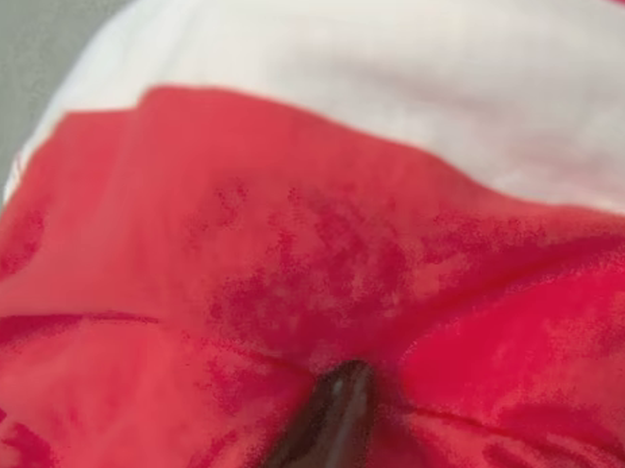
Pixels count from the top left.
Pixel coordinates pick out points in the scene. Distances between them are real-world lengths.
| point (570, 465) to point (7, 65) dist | 0.35 m |
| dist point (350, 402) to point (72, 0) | 0.27 m |
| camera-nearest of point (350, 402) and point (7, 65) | point (350, 402) |
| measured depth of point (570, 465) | 0.08 m |
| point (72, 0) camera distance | 0.31 m |
